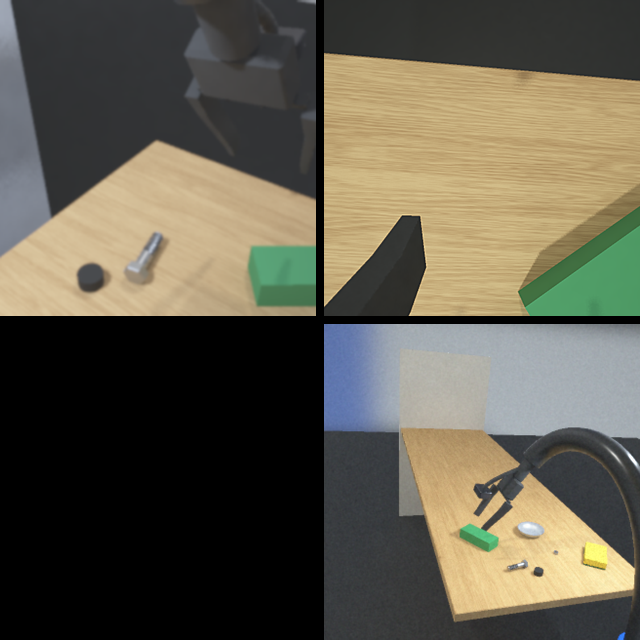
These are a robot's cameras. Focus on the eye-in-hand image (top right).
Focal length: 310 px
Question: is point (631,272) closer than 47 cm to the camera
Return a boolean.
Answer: true

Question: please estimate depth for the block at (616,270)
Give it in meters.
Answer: 0.191

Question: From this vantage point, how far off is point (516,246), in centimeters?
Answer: 22.9

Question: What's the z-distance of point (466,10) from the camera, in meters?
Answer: 1.105

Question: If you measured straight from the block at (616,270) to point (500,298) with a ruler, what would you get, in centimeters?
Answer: 8.5

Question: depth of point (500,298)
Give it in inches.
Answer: 8.8

